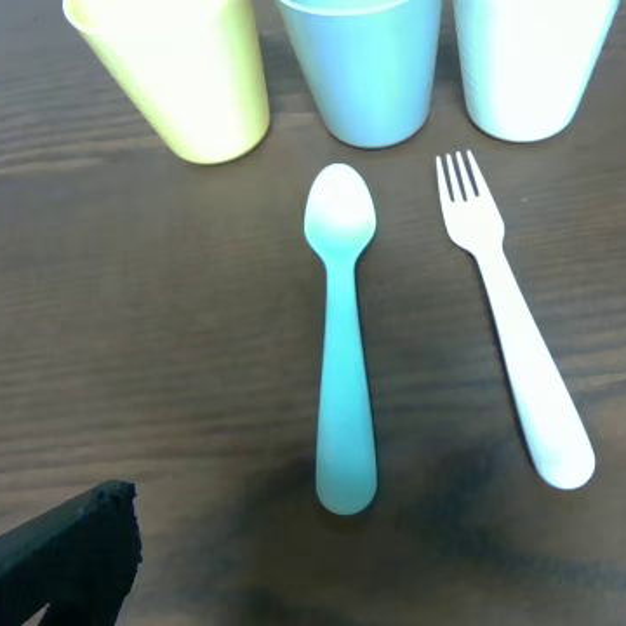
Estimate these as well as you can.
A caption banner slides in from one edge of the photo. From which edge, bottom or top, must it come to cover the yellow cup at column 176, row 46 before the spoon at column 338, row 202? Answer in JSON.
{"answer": "top"}
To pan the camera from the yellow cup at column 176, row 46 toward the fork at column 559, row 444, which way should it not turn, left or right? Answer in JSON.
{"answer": "left"}
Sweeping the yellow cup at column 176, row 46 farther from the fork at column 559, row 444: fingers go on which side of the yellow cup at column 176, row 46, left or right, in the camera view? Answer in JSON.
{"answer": "right"}
